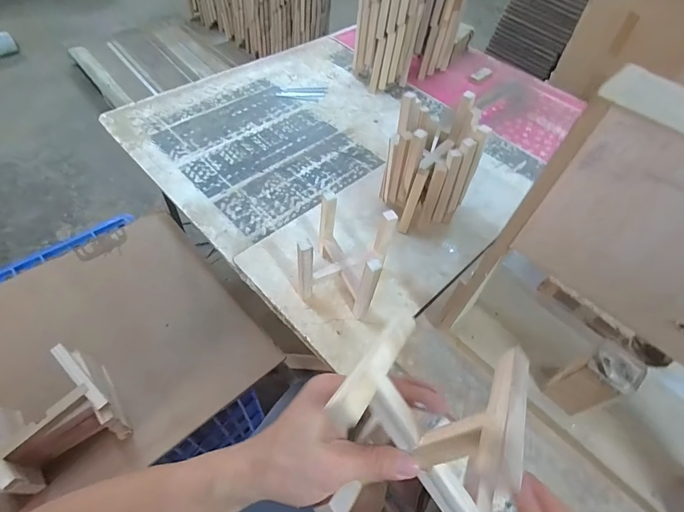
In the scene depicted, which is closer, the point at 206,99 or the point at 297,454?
the point at 297,454

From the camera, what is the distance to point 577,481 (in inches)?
20.12

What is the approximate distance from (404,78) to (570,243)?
83.9cm

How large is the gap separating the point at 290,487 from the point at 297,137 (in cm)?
79.1

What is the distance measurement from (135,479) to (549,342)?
0.598 meters

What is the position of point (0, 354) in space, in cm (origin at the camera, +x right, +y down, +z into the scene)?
(-74.1, 21.4, 80.0)

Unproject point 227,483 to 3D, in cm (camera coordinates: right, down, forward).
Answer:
(-8.6, 17.1, 27.7)

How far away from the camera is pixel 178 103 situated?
928 mm

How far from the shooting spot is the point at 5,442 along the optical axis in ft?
1.908

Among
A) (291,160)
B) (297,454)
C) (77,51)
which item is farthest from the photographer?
(77,51)

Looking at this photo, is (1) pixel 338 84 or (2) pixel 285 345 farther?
(1) pixel 338 84

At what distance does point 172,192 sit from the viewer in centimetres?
77.4

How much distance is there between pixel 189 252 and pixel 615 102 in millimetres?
915

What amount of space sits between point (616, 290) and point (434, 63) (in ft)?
2.990

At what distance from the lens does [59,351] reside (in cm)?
64.5

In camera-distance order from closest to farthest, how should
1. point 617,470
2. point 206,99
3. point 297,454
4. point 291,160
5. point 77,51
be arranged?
1. point 297,454
2. point 617,470
3. point 291,160
4. point 206,99
5. point 77,51

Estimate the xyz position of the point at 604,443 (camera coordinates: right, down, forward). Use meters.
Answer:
(0.373, 0.267, 0.524)

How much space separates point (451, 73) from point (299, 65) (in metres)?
0.467

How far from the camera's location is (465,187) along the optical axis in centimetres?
66.4

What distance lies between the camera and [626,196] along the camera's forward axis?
0.311 metres

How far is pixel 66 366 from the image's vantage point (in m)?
0.630

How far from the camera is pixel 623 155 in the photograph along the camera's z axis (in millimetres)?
295
